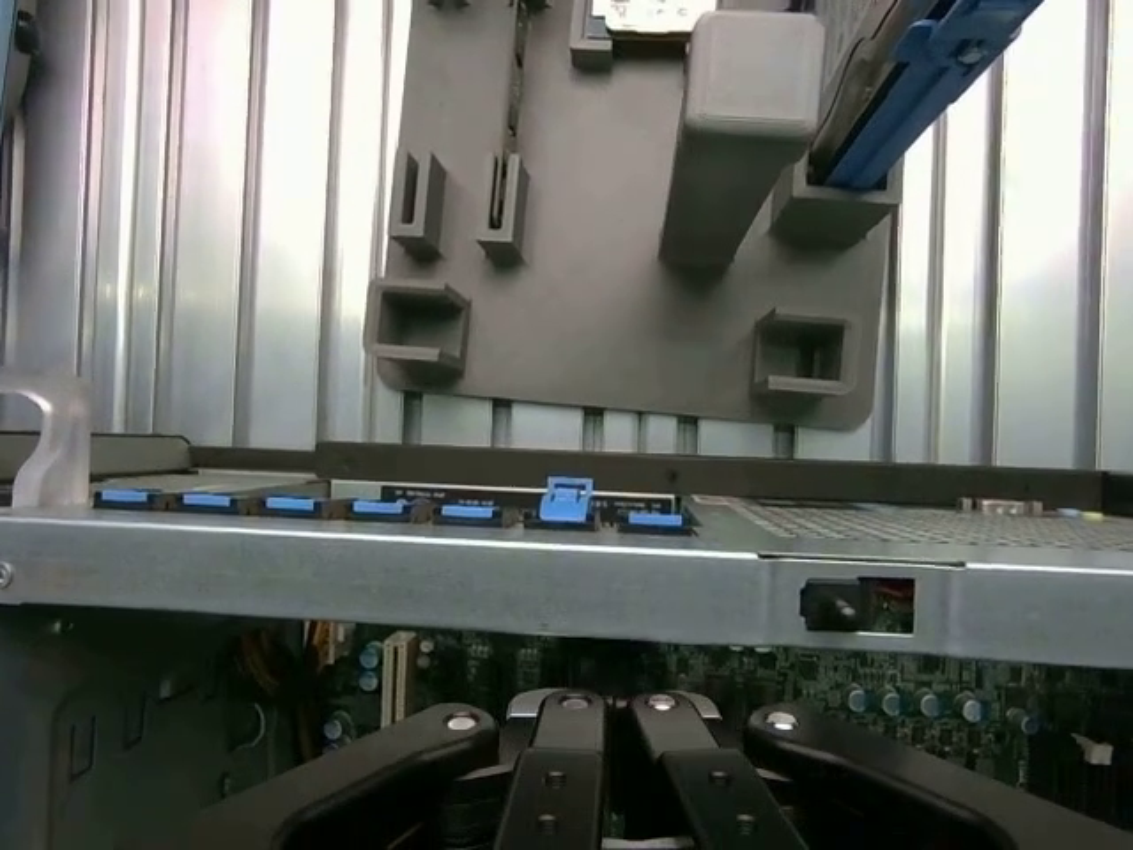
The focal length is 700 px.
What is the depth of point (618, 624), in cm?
12.8
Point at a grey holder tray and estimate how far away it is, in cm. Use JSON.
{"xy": [524, 238], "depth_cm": 30.1}
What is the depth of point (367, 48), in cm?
31.5
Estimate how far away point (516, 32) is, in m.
0.286
